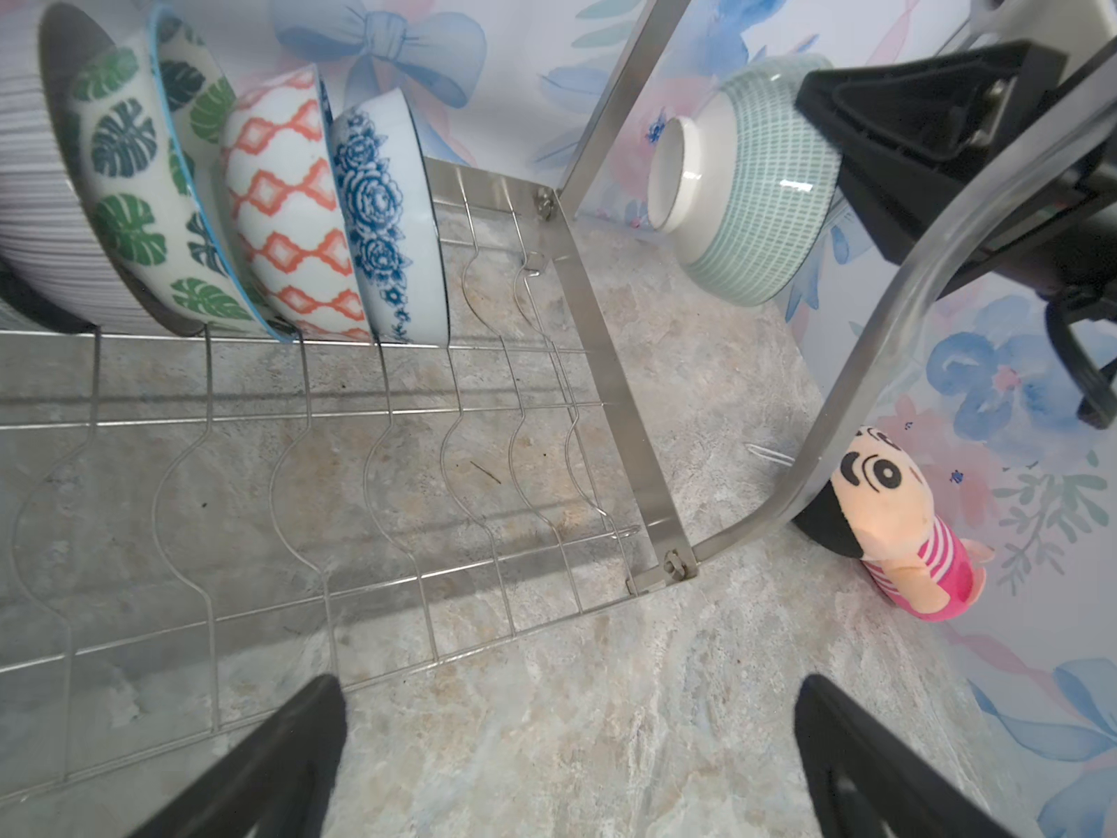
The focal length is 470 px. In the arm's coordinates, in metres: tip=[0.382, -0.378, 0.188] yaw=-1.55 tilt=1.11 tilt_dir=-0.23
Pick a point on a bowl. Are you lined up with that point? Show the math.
Bowl: pixel (374, 137)
Where the gripper would land, going straight down: (408, 740)
Offset right in the picture ≈ -0.077 m
Offset up in the picture ≈ 0.198 m
Picture right, in the arm's axes = (cos(yaw), sin(yaw)) = (cos(-1.55), sin(-1.55)) = (0.021, -1.000)
Picture up, in the arm's axes = (-sin(yaw), cos(yaw)) = (1.000, 0.021)
Move = offset right * picture right + offset up * picture up = -0.077 * (0.021, -1.000) + 0.198 * (1.000, 0.021) = (0.196, 0.081) m
Target = tip + move = (0.382, -0.378) + (0.196, 0.081) = (0.578, -0.297) m
Length of the move = sqrt(0.196^2 + 0.081^2) = 0.212 m
Lined up (within 0.02 m)? 0.212 >= 0.02, so no
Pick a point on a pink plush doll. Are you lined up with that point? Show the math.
Pink plush doll: pixel (873, 516)
Where the gripper would land, going straight down: (408, 740)
Offset right in the picture ≈ 0.298 m
Offset up in the picture ≈ 0.133 m
Picture right, in the arm's axes = (cos(yaw), sin(yaw)) = (cos(-1.55), sin(-1.55)) = (0.021, -1.000)
Picture up, in the arm's axes = (-sin(yaw), cos(yaw)) = (1.000, 0.021)
Move = offset right * picture right + offset up * picture up = 0.298 * (0.021, -1.000) + 0.133 * (1.000, 0.021) = (0.139, -0.295) m
Target = tip + move = (0.382, -0.378) + (0.139, -0.295) = (0.521, -0.673) m
Length of the move = sqrt(0.139^2 + (-0.295)^2) = 0.326 m
Lined up (within 0.02 m)? 0.326 >= 0.02, so no
